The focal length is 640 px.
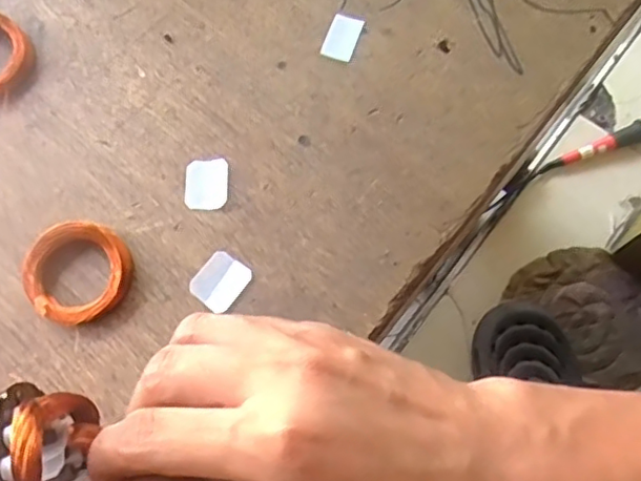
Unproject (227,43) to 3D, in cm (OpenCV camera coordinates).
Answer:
(-4.7, -10.0, 32.8)

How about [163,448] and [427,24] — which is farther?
[427,24]

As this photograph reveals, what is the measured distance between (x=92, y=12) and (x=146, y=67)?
0.04 metres

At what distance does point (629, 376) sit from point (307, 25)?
2.061 feet

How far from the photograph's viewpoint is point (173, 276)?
292 mm

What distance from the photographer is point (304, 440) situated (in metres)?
0.20

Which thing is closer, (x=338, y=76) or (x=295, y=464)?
(x=295, y=464)

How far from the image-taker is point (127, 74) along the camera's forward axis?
32.2cm

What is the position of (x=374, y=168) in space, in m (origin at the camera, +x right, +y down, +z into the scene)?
(0.026, -0.034, 0.308)

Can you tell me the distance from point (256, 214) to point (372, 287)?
63 millimetres

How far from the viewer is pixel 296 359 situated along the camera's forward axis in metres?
0.21

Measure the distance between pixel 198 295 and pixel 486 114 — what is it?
0.16 m

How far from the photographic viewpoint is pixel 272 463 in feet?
0.63

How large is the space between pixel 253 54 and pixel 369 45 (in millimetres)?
59

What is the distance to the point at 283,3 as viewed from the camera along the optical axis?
1.098 feet

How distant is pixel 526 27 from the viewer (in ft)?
1.08

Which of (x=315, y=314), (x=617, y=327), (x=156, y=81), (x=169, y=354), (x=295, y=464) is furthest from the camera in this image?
(x=617, y=327)

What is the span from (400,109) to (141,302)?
153mm

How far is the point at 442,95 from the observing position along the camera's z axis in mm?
319

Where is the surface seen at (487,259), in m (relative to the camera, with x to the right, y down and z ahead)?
(0.206, 0.024, 0.795)

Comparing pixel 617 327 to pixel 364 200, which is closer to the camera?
pixel 364 200

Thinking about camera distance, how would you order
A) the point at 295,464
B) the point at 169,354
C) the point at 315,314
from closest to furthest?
the point at 295,464
the point at 169,354
the point at 315,314

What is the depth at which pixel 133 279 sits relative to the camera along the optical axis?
292mm
